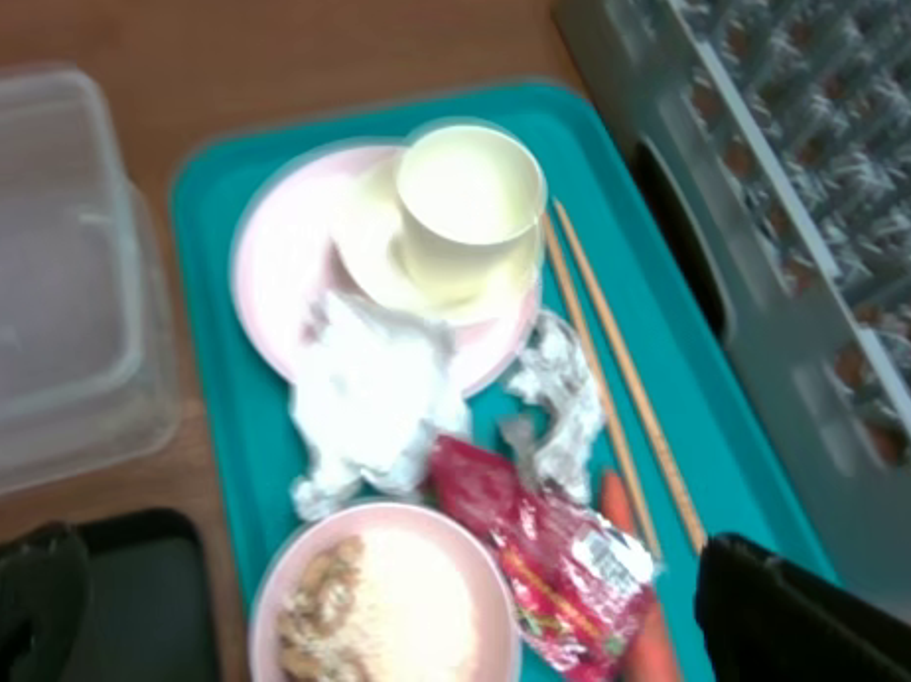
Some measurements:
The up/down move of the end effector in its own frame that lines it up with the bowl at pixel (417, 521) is 6 inches down.
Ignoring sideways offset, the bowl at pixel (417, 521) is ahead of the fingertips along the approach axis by 7 inches.
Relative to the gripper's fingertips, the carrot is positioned 5 inches to the right, 8 inches down and 6 inches forward.
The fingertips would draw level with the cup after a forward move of 11 inches.
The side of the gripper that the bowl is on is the right.
